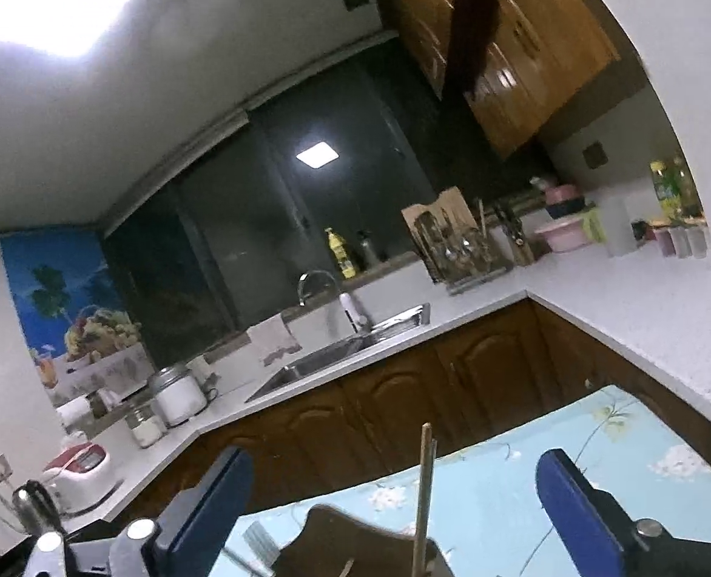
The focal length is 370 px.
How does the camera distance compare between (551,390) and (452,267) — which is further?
(452,267)

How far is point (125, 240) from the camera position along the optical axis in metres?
2.26

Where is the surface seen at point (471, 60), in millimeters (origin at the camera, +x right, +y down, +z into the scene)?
(433, -951, 1270)

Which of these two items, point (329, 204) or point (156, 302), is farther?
point (156, 302)

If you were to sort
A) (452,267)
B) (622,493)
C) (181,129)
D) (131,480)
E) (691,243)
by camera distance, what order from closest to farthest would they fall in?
(622,493)
(691,243)
(131,480)
(452,267)
(181,129)

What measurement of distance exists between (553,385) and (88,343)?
2.38 metres

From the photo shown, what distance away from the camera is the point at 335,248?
178.6 cm

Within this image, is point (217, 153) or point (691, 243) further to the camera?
point (217, 153)

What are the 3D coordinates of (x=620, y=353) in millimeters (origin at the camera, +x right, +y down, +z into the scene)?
(425, 91, 487)

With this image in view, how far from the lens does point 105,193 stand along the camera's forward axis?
1.99 m

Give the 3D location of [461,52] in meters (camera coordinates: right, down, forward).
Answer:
(0.372, -0.927, 1.187)

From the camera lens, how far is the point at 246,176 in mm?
2062

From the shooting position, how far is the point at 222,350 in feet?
6.61

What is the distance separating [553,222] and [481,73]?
0.68 m

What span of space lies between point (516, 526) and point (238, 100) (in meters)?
2.28

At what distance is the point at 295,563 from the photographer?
0.794 ft

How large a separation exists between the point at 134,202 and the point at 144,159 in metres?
0.35

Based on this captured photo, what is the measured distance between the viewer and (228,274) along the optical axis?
2.14 metres

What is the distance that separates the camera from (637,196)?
3.355 feet

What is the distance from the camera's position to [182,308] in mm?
2219

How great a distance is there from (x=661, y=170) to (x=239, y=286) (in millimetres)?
2078

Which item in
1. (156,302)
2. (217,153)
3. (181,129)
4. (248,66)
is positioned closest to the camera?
(248,66)

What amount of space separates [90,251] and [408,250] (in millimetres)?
2091
